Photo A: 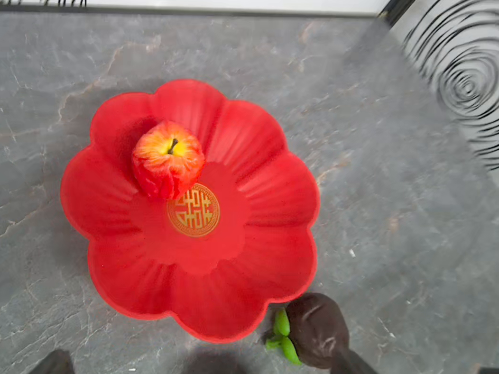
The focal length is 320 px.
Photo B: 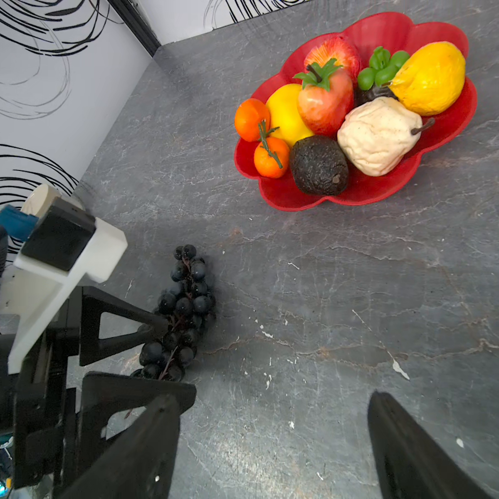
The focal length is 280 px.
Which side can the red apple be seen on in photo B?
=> right
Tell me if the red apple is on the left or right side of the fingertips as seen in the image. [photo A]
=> left
